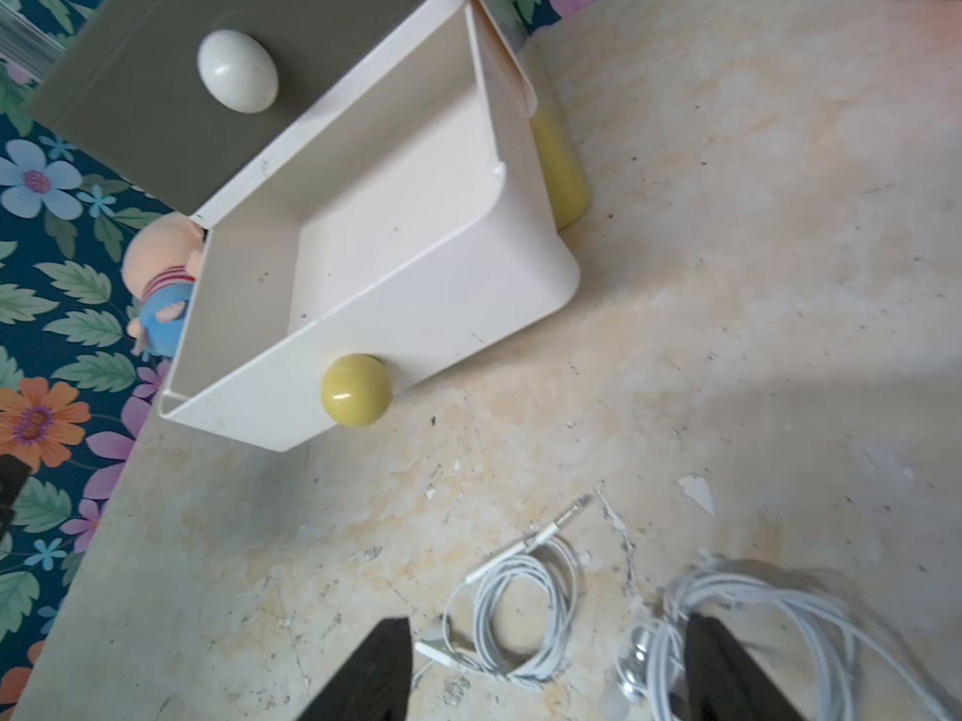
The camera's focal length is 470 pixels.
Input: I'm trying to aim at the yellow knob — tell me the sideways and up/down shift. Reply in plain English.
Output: Needs 7.3 centimetres left and 0.2 centimetres up to point at the yellow knob.
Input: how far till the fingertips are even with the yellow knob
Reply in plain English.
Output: Roughly 10.4 centimetres ahead of the tips.
